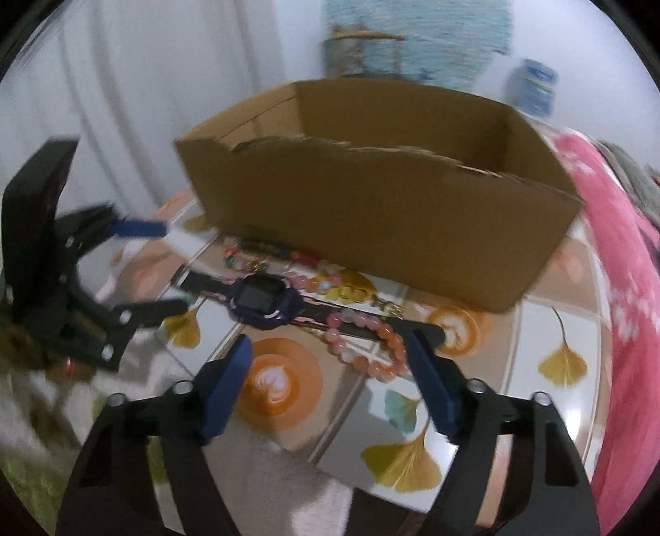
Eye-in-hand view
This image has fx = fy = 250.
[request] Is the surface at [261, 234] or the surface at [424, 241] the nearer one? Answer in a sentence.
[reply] The surface at [424, 241] sits closer.
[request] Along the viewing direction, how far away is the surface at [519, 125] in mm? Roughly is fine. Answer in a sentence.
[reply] That's 157 mm.
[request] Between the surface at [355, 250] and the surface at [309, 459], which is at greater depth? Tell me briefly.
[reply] Farther: the surface at [355, 250]
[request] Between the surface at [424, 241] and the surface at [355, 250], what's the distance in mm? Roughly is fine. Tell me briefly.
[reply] roughly 49 mm
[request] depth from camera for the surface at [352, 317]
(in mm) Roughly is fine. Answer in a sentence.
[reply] It's 158 mm away.
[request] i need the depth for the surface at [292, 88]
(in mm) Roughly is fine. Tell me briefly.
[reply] 257 mm or so.
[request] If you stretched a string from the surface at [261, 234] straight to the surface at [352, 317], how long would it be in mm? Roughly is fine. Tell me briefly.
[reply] roughly 103 mm
